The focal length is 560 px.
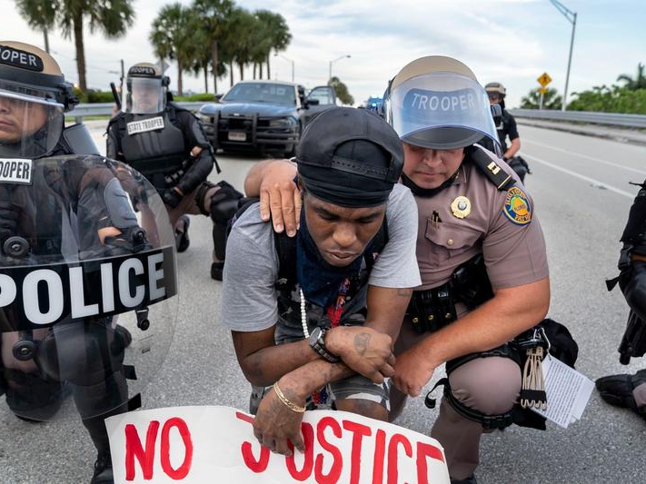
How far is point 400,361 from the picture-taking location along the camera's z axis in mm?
2019

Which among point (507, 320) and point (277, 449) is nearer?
point (277, 449)

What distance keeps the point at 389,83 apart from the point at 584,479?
171 cm

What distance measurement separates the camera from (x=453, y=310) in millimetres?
2129

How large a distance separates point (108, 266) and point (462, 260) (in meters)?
1.22

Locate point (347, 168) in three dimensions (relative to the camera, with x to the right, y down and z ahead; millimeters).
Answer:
(61, -184, 1414)

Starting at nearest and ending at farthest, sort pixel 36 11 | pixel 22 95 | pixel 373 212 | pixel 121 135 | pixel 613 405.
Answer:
pixel 373 212 < pixel 22 95 < pixel 613 405 < pixel 121 135 < pixel 36 11

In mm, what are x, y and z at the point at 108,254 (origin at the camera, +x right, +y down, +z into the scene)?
(-617, 37, 1617)

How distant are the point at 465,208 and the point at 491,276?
0.84 feet

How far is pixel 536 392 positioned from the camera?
1947 millimetres

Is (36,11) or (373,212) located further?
(36,11)

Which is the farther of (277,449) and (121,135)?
(121,135)

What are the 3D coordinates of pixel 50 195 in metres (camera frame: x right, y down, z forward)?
(-0.79, -0.13, 1.62)

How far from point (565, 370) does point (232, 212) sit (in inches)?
120

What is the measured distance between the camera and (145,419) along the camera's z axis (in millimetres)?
1707

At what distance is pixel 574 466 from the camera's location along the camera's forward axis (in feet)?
7.47

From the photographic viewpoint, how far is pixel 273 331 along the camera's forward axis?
1766 mm

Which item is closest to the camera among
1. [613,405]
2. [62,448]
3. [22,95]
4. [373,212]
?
[373,212]

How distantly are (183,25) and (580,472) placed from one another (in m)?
56.1

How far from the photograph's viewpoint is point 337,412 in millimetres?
1647

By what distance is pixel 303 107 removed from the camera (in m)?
11.8

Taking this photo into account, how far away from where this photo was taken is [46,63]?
1907 mm

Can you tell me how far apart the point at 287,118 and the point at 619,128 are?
17.1 meters
